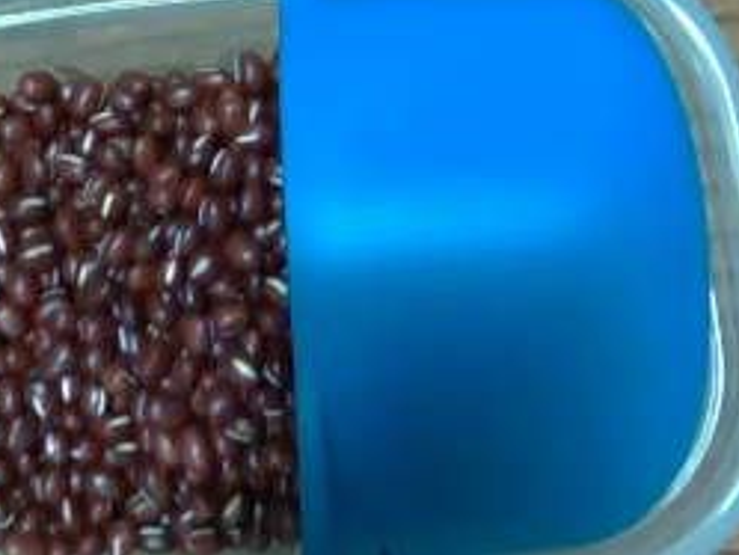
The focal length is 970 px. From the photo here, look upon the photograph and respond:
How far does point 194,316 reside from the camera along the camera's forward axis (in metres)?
0.169

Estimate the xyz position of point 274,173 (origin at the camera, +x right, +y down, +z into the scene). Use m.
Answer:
(-0.018, -0.019, 0.176)

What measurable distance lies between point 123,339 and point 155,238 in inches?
0.75

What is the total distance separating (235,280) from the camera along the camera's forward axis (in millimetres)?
171

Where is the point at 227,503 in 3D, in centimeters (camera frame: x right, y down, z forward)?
(-2.6, 4.0, 17.0)

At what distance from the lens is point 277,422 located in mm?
170

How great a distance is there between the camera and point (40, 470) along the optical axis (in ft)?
0.555

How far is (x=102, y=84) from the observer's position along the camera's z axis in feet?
0.595

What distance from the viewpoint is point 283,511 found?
6.70 inches

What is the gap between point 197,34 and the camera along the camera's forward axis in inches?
6.85

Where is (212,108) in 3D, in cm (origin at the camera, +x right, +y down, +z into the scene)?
(-3.0, -3.2, 17.9)

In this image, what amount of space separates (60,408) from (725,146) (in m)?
0.122

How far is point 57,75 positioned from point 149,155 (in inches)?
0.96

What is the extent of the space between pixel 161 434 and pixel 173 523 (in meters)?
0.017

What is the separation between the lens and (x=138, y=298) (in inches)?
6.73

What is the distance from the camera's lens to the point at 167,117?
17.9 centimetres
